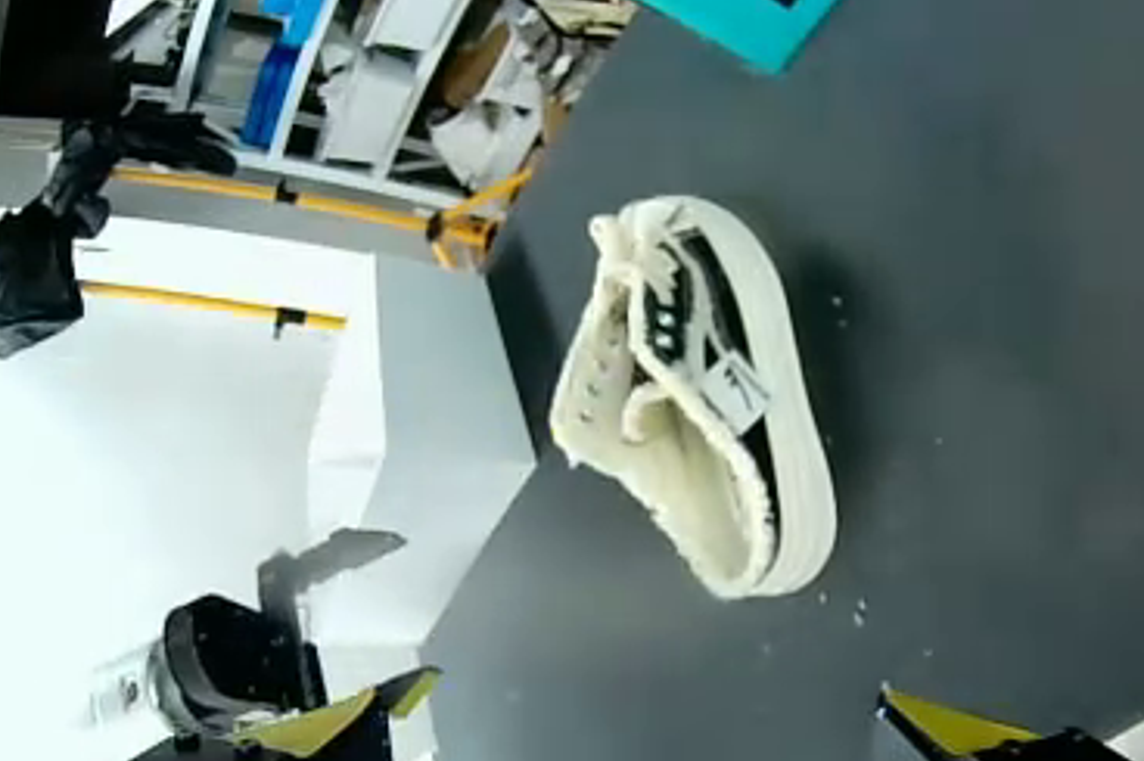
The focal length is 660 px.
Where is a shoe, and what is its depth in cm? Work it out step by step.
Position in the image: (738, 514)
Opposite edges: (559, 437), (800, 375)
Size in the image = √((800 - 559)² + (437 - 375)²) = 249 px
Physical size ≈ 13.3 cm
Distance = focal length · physical size / size in the image = 660 · 13.3 / 249 = 35.3 cm
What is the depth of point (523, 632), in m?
0.584
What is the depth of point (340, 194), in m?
2.157
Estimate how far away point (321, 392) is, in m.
2.037
